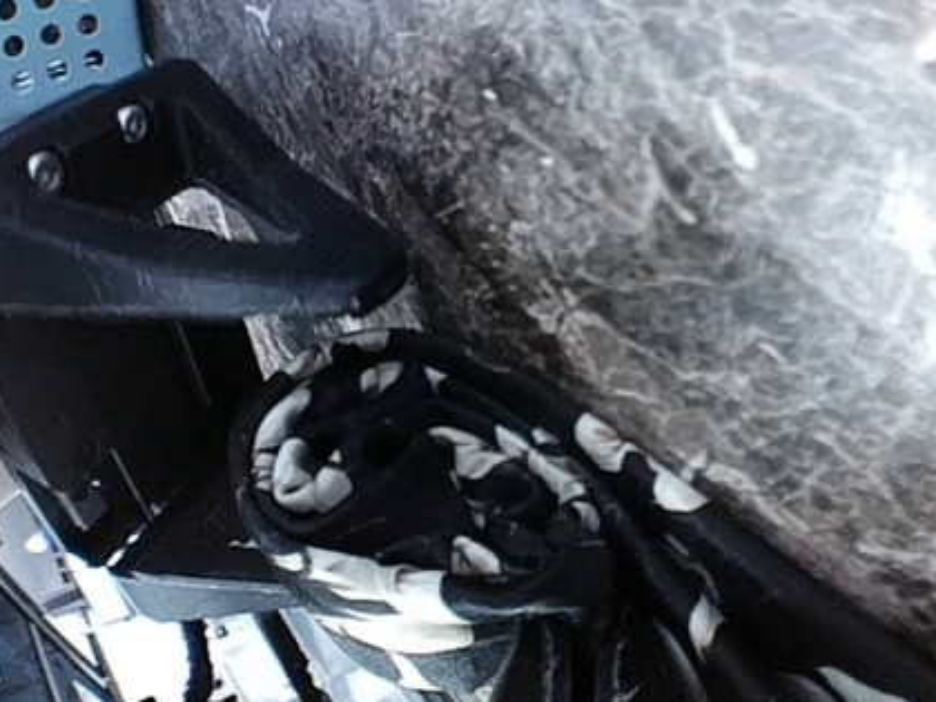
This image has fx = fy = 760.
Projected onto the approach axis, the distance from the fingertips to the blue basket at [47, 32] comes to 7 in.
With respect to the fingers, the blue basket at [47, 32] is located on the left.
